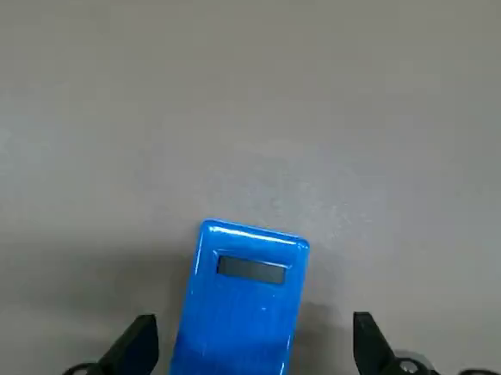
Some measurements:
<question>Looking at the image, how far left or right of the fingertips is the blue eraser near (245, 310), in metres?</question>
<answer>left by 0.005</answer>
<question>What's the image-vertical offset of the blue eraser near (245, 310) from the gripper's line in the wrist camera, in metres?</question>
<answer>up by 0.006</answer>
